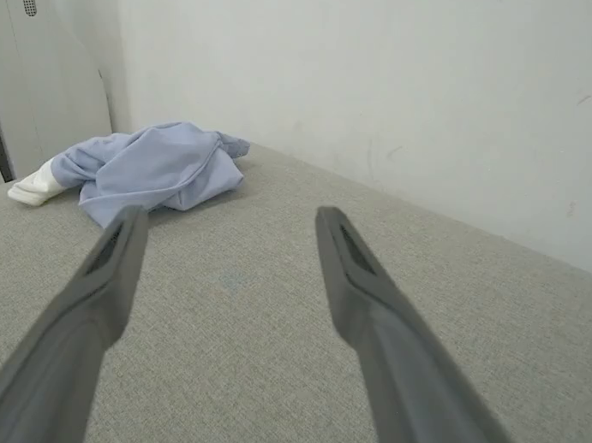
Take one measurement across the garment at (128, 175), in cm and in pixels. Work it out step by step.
Actual size: about 27.2 cm
Opposite edges: (14, 199), (248, 152)
Size in the image = sqrt((248 - 14)^2 + (199 - 152)^2) = 239 px
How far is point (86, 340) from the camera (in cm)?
7.6
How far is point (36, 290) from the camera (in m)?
0.335
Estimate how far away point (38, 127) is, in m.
1.025
